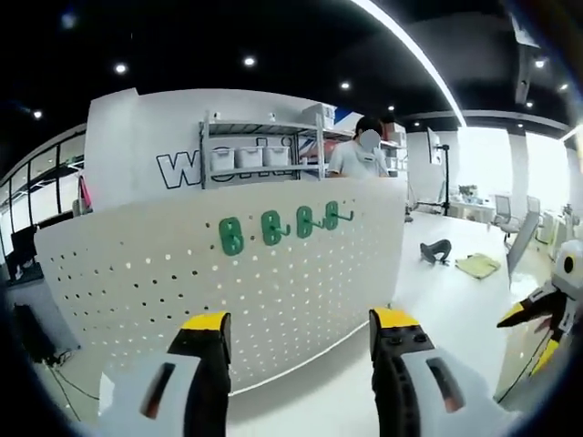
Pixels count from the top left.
the pegboard at pixel (301, 292) depth value (m):
0.29
point (322, 336) depth value (m):
0.35
point (273, 132) depth value (m):
2.56
point (413, 307) depth value (m):
0.46
point (167, 164) depth value (m):
1.96
